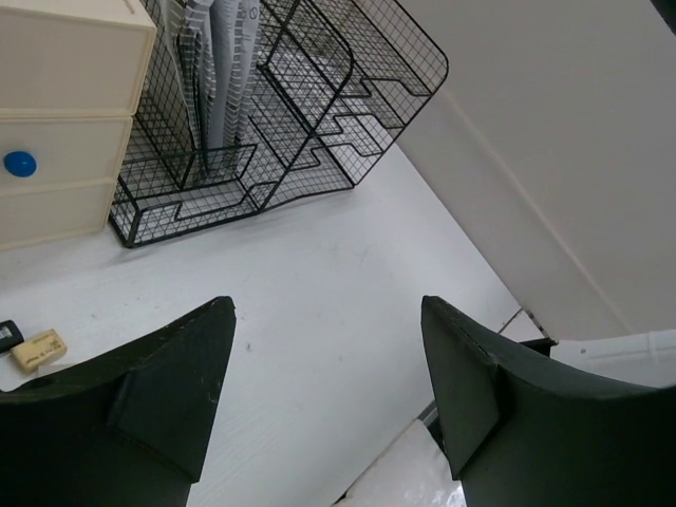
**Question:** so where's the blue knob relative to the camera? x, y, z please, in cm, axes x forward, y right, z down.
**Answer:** (29.7, -23.4, -7.0)

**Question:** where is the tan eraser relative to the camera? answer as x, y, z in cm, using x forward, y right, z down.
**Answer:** (34.2, -24.7, 7.4)

